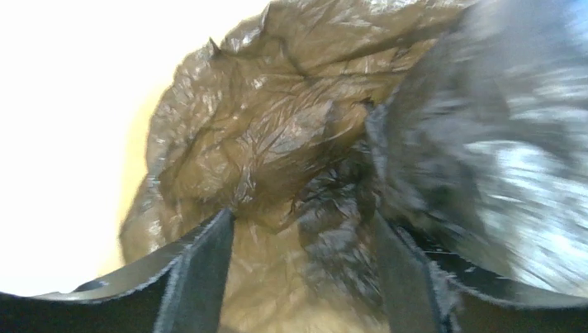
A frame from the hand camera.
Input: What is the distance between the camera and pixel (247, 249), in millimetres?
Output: about 162 mm
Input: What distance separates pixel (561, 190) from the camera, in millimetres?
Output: about 82 mm
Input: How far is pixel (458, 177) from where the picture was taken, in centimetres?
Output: about 9.8 cm
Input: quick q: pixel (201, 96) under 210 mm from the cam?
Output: yep
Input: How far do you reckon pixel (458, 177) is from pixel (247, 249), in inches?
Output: about 3.9 in
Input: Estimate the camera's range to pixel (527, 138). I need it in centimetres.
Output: about 8.6 cm
